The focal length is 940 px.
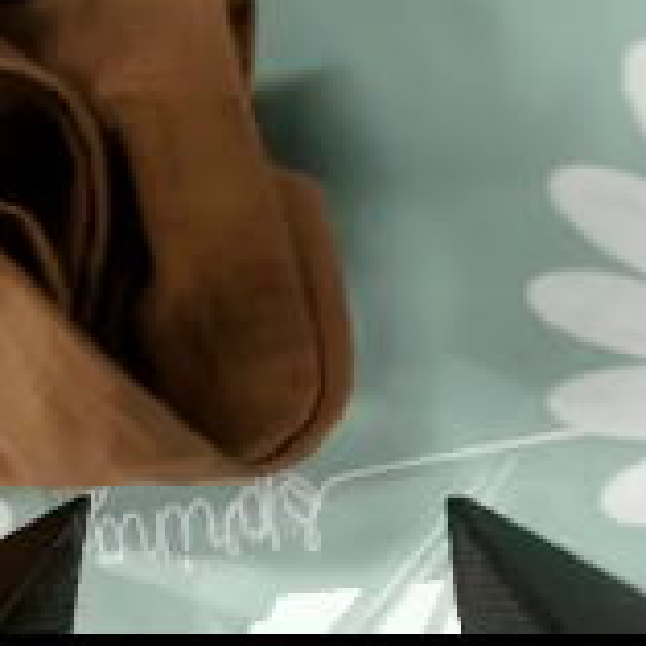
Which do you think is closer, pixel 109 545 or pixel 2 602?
pixel 2 602

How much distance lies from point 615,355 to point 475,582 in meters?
0.05

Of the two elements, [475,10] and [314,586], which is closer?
[475,10]

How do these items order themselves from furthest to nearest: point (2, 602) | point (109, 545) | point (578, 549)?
point (109, 545)
point (578, 549)
point (2, 602)

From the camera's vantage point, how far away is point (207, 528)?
0.26 m

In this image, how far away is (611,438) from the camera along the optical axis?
18.4cm

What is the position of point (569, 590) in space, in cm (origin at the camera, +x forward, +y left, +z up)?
(14.9, -3.8, -4.2)

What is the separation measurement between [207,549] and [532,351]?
12.3cm

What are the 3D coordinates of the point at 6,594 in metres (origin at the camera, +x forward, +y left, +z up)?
(0.142, 0.049, -0.042)

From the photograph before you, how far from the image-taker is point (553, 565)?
15.9 centimetres

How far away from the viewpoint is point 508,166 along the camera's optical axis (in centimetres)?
17.3

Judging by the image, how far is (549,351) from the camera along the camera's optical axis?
18.3 cm

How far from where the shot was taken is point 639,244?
0.17 metres

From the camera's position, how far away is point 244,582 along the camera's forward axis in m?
0.26

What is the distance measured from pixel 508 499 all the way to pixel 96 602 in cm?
16.3

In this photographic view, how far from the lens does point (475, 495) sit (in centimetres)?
20.7

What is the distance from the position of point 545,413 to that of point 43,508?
7.20 inches

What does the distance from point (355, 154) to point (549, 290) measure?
0.05 meters

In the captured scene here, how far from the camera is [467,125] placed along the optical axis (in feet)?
0.57

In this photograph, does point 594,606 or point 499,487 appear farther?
point 499,487

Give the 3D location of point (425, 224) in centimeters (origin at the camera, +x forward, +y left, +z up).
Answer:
(18.7, -2.0, 1.9)

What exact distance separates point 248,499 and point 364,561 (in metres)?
0.04

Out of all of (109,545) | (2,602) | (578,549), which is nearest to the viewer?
(2,602)
